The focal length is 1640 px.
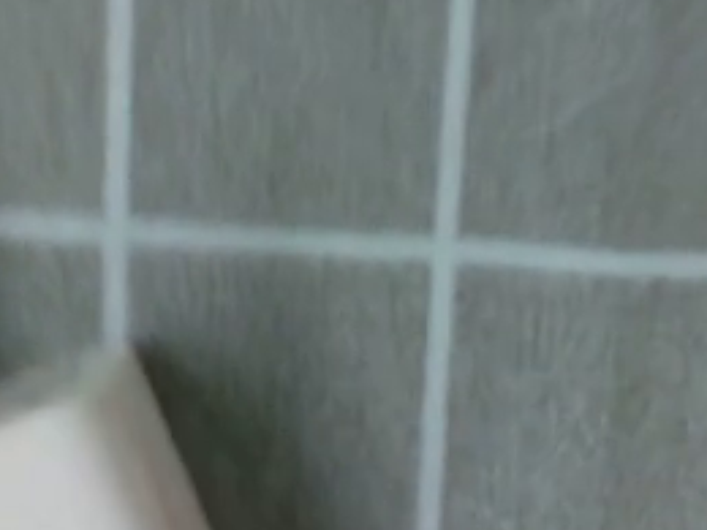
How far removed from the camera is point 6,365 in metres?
0.204

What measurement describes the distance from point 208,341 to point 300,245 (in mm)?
17

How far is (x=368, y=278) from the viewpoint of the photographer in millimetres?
200

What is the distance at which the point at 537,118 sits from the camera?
0.194 meters

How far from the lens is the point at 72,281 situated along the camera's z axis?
0.201 m

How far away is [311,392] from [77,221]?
3.5cm

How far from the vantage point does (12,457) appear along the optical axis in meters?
0.177

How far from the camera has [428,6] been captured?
19.1cm

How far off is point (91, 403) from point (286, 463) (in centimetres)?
3.6

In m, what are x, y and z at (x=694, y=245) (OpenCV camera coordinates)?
(0.041, -0.002, 0.197)

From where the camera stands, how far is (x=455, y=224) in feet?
0.649

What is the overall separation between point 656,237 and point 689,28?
2.5 centimetres

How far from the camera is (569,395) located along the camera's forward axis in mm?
202

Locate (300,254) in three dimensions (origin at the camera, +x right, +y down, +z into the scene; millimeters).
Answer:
(-6, -1, 199)

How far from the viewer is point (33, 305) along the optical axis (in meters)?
0.202

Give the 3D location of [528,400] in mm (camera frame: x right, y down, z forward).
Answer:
(22, 17, 203)

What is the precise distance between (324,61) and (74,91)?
0.098 ft
